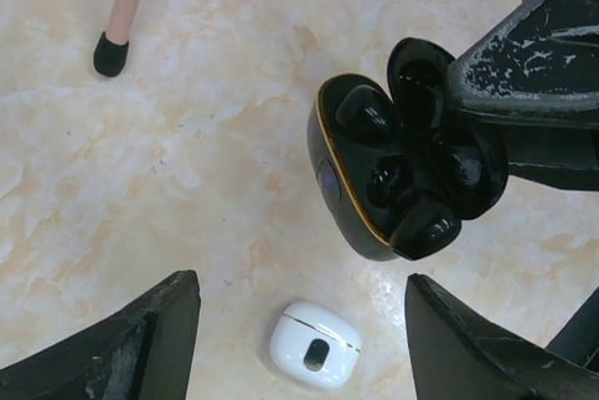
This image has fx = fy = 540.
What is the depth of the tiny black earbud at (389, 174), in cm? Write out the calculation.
True span ≈ 1.4 cm
Opposite edges: (389, 157), (389, 205)
Apparent span = 205 − 157 = 48 px
Depth = focal length × true span / apparent span = 540 × 1.4 / 48 = 15.8 cm
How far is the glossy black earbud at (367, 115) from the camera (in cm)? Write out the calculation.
True span ≈ 1.7 cm
Opposite edges: (347, 95), (391, 139)
Apparent span = √((391 − 347)² + (139 − 95)²) = 62 px
Depth = focal length × true span / apparent span = 540 × 1.7 / 62 = 14.8 cm
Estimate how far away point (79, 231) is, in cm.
32.9
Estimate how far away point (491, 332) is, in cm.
10.2
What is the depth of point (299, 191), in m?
0.362
